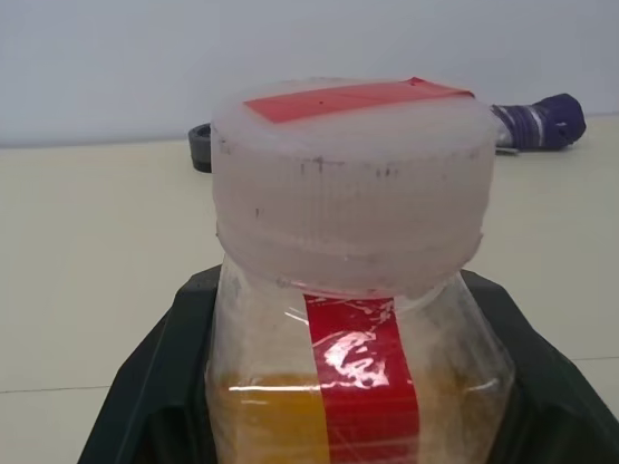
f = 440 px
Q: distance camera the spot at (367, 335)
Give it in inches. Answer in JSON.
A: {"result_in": 2.4}
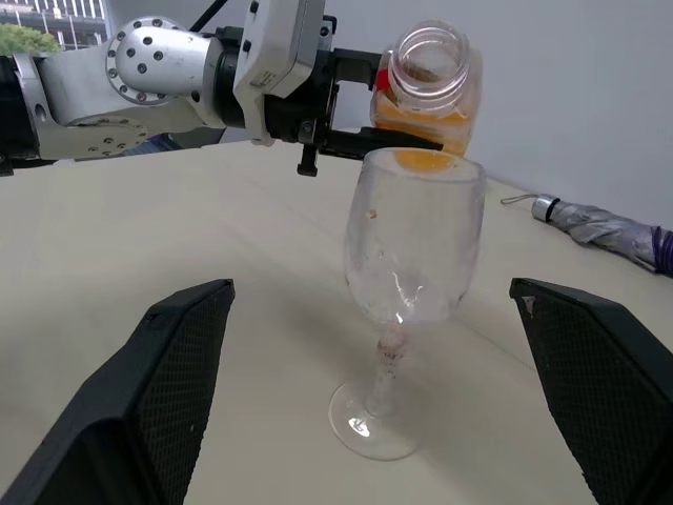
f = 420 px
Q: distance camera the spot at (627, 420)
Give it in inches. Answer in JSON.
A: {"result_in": 2.6}
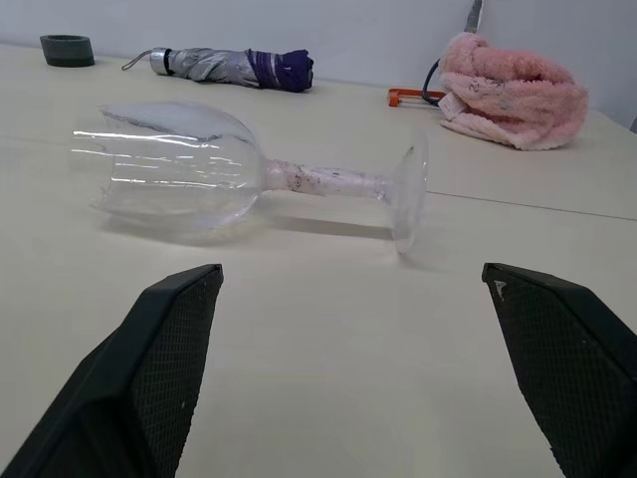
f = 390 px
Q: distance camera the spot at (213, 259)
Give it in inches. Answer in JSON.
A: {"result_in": 8.1}
